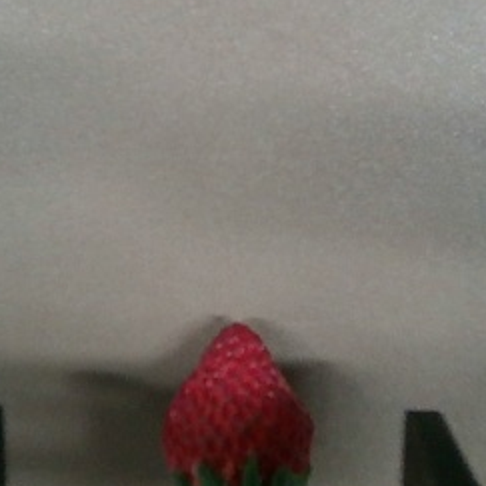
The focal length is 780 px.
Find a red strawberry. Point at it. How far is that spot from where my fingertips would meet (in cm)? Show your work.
Where the fingertips would meet: at (203, 461), depth ≈ 16.4 cm
Red strawberry: at (239, 429), depth ≈ 15.0 cm
Forward = object depth − fingertip depth = 15.0 − 16.4 = -1.4 cm
Right of the fingertips ≈ 0.8 cm
Down from the fingertips ≈ -1.2 cm
Distance = √(forward² + right² + down²) = √((-1.4)² + 0.8² + (-1.2)²) = 2.0 cm
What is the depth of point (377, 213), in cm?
17.0
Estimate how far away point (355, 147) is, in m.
0.17
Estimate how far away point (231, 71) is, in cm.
16.4
